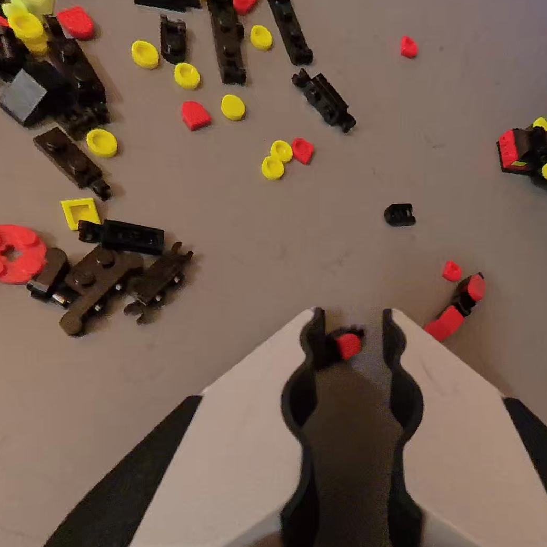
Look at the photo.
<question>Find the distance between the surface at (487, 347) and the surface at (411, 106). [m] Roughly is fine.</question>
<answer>roughly 0.11 m</answer>
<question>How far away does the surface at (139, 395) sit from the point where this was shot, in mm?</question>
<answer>roughly 130 mm</answer>
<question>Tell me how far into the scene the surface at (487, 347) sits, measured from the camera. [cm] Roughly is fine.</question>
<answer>roughly 17 cm</answer>
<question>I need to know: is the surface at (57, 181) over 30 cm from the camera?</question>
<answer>no</answer>
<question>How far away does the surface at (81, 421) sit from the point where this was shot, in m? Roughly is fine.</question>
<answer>roughly 0.12 m</answer>
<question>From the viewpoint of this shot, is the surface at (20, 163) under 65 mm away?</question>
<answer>no</answer>
